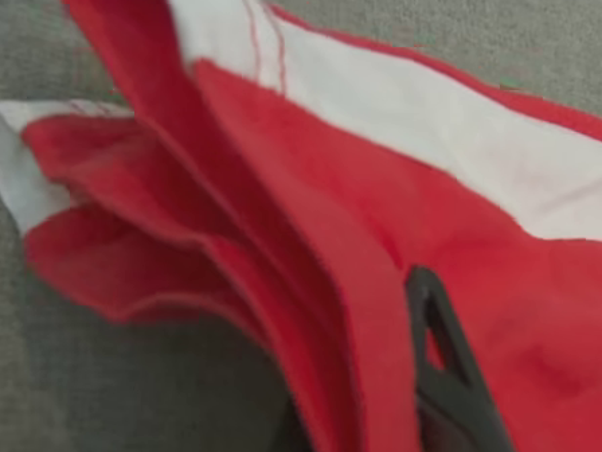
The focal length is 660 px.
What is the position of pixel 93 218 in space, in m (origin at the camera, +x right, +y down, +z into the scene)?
(-0.036, -0.001, 0.119)

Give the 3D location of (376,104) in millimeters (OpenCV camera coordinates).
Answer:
(18, -28, 149)

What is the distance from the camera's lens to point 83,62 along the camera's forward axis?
0.437ft

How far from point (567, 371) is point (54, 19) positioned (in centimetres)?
13.5

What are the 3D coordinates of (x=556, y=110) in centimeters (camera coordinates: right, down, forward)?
(7.5, -3.4, 18.6)

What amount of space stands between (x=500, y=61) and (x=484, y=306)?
0.090 metres

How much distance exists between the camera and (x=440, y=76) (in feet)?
0.531

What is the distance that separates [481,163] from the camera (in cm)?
16.4

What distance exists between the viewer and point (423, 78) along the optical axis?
158 millimetres

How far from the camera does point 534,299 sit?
14.8 centimetres

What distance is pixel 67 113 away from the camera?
0.126m

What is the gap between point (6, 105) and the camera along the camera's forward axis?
12.3cm

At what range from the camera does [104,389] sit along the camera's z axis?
4.58 inches

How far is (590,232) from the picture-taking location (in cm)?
17.8

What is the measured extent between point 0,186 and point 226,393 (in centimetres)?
5.5
